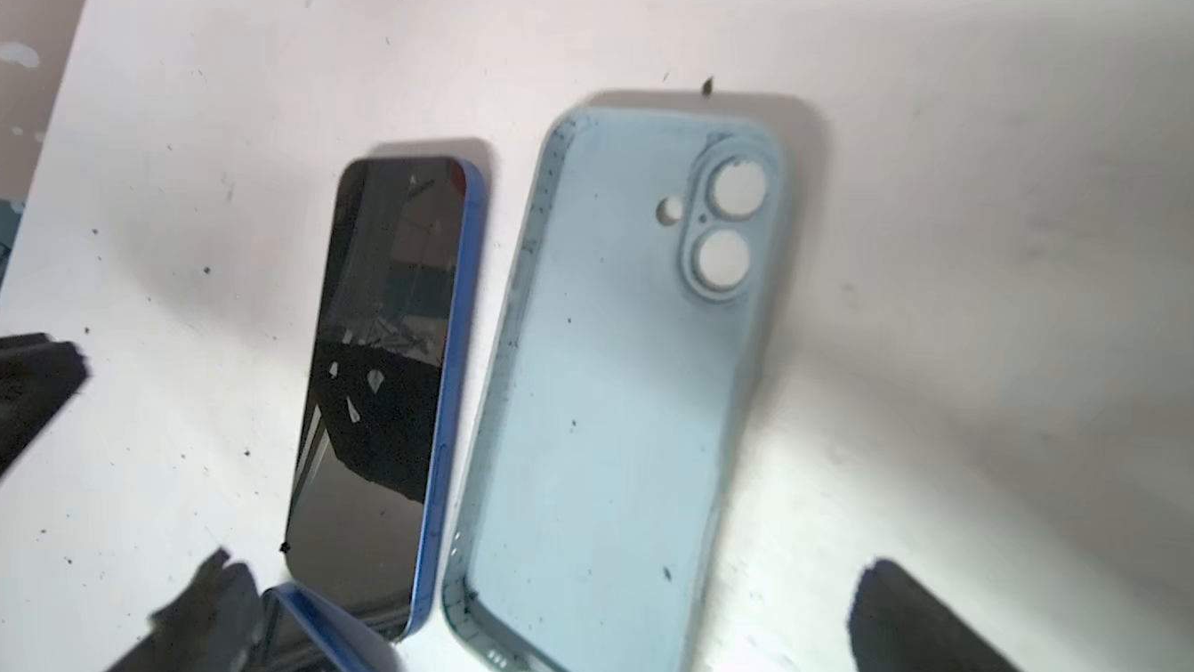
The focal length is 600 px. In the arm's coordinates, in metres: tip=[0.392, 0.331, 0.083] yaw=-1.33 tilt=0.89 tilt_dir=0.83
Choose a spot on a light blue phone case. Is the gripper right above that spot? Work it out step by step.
Light blue phone case: pixel (620, 377)
Going straight down, the gripper lands at: (706, 523)
Offset right in the image ≈ -0.023 m
Offset up in the image ≈ 0.033 m
Image right, in the arm's axes = (cos(yaw), sin(yaw)) = (cos(-1.33), sin(-1.33)) = (0.238, -0.971)
Image up, in the arm's axes = (-sin(yaw), cos(yaw)) = (0.971, 0.238)
Move = offset right * image right + offset up * image up = -0.023 * (0.238, -0.971) + 0.033 * (0.971, 0.238) = (0.027, 0.030) m
Target = tip + move = (0.392, 0.331) + (0.027, 0.030) = (0.419, 0.361) m
Distance to move = sqrt(0.027^2 + 0.030^2) = 0.040 m
Lined up (within 0.02 m)? 0.040 >= 0.02, so no
